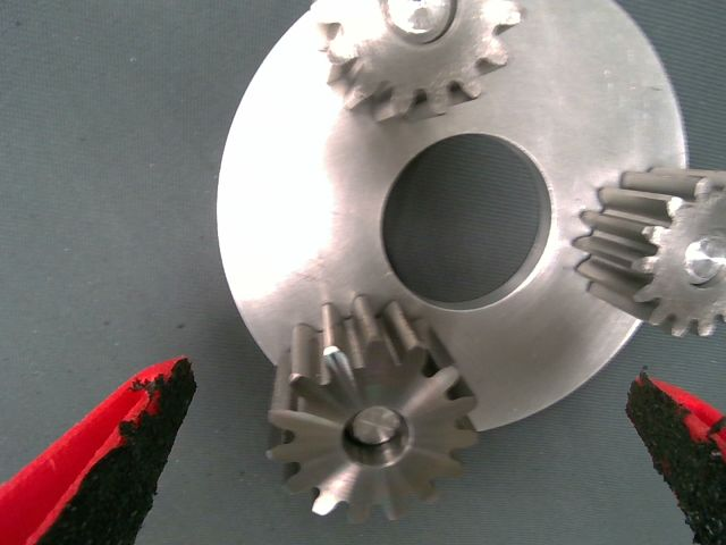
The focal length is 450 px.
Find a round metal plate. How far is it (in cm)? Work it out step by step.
Location: (581, 99)
Edges: (234, 123), (583, 226)
Apparent size = √((583 - 234)² + (226 - 123)²) = 364 px
True size ≈ 10.1 cm
Distance from the camera = focal length × true size / apparent size = 450 × 10.1 / 364 = 12.5 cm
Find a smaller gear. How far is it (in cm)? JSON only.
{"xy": [656, 243], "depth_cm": 10.5}
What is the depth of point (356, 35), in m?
0.085
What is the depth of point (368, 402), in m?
0.100
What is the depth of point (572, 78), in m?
0.118
